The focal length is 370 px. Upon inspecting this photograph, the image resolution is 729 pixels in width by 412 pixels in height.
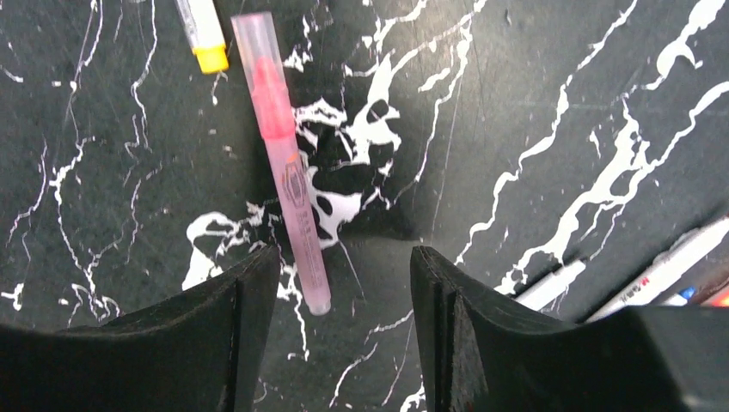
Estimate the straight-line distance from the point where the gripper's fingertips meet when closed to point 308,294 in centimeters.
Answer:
3.0

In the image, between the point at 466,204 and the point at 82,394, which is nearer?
the point at 82,394

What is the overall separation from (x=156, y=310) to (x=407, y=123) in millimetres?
100

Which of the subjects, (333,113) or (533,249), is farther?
(533,249)

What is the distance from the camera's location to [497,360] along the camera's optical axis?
0.06 meters

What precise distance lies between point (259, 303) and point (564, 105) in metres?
0.13

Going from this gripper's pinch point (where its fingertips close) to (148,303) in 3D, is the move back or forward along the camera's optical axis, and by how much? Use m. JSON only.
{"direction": "forward", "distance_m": 0.021}

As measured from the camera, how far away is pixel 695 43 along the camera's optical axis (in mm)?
129

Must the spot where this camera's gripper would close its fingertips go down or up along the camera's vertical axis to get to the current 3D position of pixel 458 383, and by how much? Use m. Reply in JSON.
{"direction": "down", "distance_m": 0.021}

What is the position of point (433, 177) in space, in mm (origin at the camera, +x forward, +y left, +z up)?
(148, -27, 13)

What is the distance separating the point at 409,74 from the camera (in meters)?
0.13

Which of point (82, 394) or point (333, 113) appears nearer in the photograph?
point (82, 394)

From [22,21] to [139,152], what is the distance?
0.05m

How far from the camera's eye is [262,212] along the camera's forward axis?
0.498ft

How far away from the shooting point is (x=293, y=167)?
13.8 cm

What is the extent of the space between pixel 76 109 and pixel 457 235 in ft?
0.50

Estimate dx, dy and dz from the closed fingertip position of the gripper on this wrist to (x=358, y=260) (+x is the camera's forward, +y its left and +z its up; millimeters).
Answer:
(15, -6, -5)

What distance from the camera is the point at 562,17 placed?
0.12 metres

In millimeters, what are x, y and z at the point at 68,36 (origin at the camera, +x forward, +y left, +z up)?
(121, 97, 57)

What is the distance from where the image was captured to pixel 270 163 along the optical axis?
0.450 feet

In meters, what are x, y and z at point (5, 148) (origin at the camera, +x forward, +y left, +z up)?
(0.136, 0.132, 0.023)

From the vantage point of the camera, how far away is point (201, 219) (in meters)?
0.15

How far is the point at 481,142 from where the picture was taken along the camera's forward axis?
14.2 cm

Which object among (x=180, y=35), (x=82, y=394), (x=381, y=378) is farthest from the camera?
(x=381, y=378)

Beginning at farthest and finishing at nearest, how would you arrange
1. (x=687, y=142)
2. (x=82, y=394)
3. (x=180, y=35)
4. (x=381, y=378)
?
(x=381, y=378) → (x=687, y=142) → (x=180, y=35) → (x=82, y=394)

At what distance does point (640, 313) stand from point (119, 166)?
0.16 m

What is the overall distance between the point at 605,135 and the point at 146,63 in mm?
169
